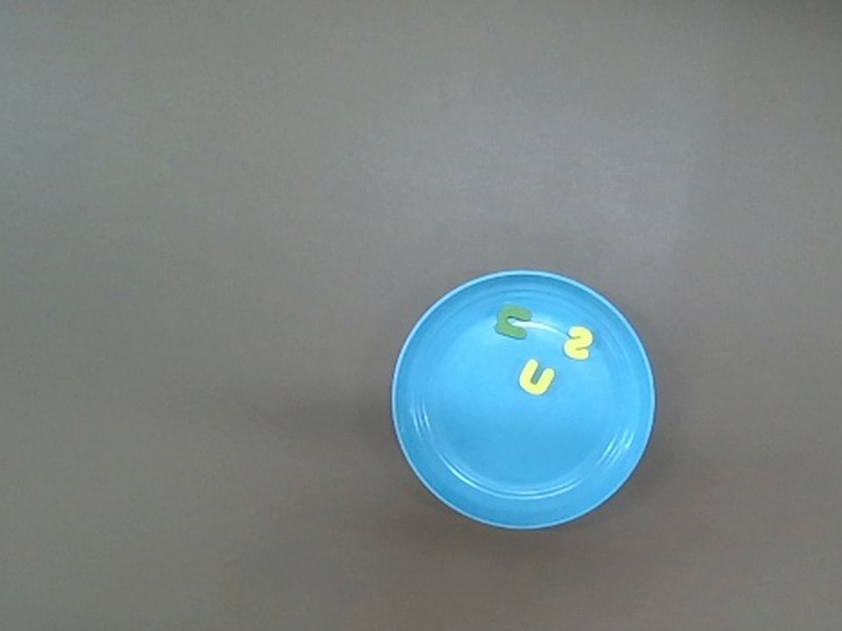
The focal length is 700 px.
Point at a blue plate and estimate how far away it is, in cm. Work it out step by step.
Pixel: (522, 383)
Opposite edges: (393, 399), (653, 399)
Span in the image = 653 - 393 = 260 px
Real span ≈ 19.8 cm
Distance = focal length * real span / span in the image = 700 * 19.8 / 260 = 53.3 cm
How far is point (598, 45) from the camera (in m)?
0.508
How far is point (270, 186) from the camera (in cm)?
52.5
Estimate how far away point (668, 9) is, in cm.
50.4
